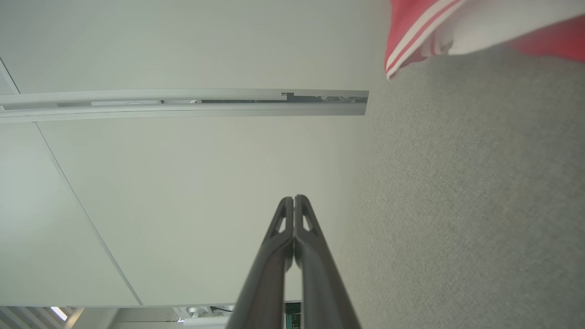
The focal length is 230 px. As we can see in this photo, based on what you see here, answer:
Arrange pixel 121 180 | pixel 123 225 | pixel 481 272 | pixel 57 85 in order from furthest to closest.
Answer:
pixel 123 225
pixel 121 180
pixel 57 85
pixel 481 272

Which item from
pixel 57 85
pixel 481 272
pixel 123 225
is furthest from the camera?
pixel 123 225

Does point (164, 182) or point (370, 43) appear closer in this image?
point (370, 43)

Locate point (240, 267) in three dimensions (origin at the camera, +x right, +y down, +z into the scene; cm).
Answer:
(-22.8, 37.4, 99.4)

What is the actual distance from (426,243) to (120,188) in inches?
32.83

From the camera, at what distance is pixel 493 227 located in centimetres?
13.7

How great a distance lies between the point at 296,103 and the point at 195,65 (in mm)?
295

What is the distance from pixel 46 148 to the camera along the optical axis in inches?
24.24

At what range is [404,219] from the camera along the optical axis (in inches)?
9.38

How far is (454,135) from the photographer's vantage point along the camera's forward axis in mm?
169

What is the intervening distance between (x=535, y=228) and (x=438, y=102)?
11.7 centimetres

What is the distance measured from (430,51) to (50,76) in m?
0.813

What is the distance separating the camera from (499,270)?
13.3 centimetres

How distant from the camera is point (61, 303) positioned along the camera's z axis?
39.30 inches

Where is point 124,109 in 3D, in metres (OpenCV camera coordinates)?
(-0.446, -0.195, 0.591)

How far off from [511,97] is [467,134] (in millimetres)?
35

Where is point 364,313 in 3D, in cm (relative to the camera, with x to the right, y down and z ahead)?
(11.4, 20.5, 34.9)

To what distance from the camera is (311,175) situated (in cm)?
78.0

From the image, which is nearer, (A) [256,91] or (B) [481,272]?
(B) [481,272]

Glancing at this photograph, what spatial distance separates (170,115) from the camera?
624 mm

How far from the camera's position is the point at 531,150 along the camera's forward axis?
115 mm

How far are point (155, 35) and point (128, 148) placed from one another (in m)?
0.310

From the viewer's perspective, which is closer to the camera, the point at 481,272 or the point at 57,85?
the point at 481,272
